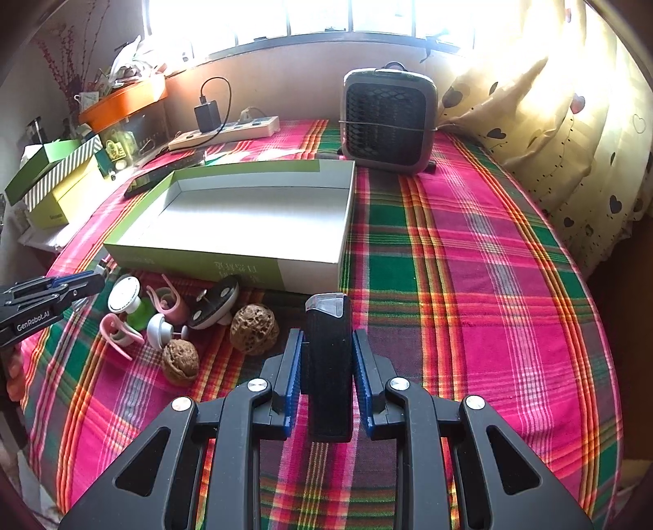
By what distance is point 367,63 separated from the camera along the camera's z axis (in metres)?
0.395

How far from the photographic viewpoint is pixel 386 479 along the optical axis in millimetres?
96

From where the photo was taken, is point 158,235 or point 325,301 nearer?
point 325,301

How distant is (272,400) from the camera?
0.072 m

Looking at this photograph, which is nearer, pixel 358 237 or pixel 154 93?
pixel 358 237

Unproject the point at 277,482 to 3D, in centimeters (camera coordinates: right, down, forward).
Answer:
(-2.5, 11.1, 9.8)

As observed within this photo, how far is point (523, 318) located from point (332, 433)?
0.555 ft

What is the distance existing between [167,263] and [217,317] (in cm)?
8.0

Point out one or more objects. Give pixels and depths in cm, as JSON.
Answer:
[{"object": "black lighter", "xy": [328, 367], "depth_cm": 9.7}]

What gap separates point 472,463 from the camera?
42 millimetres

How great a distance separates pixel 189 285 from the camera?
0.188 meters

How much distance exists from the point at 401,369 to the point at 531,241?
216 millimetres

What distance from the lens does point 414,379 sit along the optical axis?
0.439ft

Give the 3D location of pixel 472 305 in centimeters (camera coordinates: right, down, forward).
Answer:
(11.0, 2.4, 16.4)

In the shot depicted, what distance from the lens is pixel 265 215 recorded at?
0.240 meters

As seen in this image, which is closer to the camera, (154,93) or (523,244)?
(523,244)

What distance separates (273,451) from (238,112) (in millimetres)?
685

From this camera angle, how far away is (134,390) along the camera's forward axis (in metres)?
0.128
